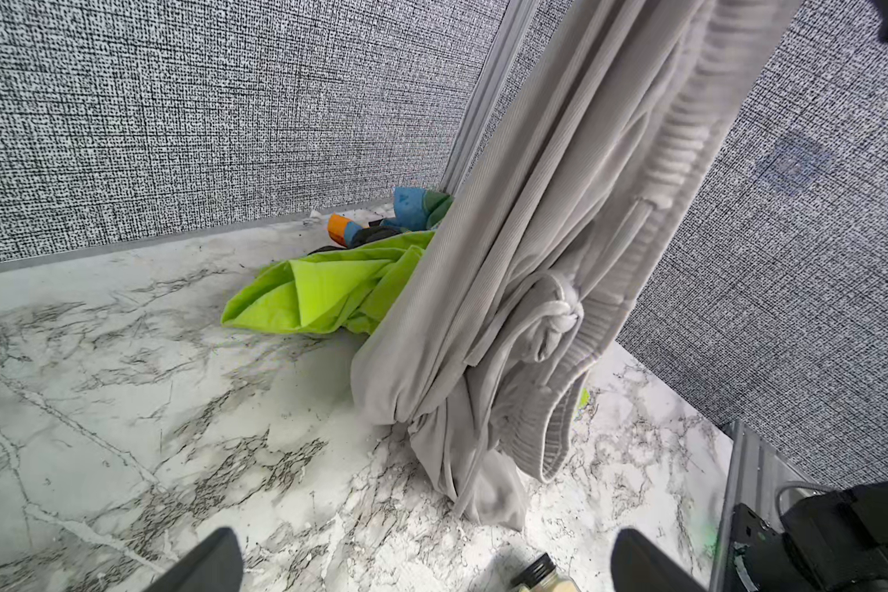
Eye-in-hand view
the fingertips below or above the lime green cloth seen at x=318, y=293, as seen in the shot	below
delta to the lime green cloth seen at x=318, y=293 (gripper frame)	left by 8.2 cm, then down by 3.2 cm, then forward by 23.5 cm
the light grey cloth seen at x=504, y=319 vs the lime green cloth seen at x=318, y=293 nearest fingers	light grey cloth
